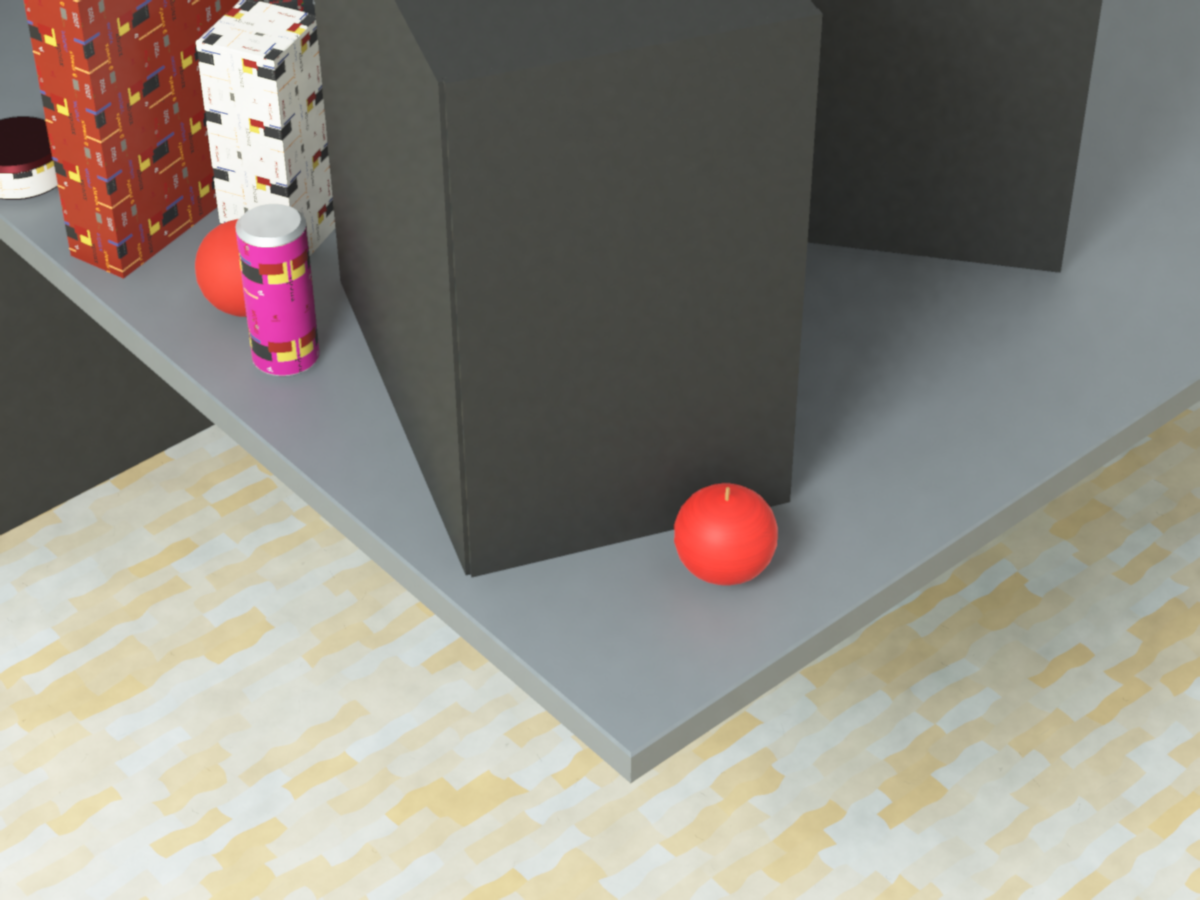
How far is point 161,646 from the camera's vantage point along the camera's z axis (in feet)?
8.37

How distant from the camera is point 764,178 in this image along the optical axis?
1.58 meters

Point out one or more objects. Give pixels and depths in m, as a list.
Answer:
- can (278, 289): 1.832 m

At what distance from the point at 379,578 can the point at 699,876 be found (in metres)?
0.53

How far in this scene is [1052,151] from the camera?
1.91 m

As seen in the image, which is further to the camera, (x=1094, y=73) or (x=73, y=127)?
(x=1094, y=73)

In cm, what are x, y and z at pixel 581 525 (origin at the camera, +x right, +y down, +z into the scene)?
(-1.3, 5.4, 172.7)

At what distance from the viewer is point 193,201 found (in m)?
2.03

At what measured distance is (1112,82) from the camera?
220.6cm

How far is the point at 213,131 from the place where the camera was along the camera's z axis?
6.348 ft

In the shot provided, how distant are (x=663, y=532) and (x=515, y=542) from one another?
11.5cm

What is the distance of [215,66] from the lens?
6.201 feet

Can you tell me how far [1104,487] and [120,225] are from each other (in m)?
1.25

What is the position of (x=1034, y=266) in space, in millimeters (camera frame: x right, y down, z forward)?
(357, -151, 1988)

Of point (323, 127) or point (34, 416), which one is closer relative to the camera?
point (323, 127)

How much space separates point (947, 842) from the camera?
2.35m

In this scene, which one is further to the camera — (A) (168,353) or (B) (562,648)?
(A) (168,353)

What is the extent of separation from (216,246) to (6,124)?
31.0cm
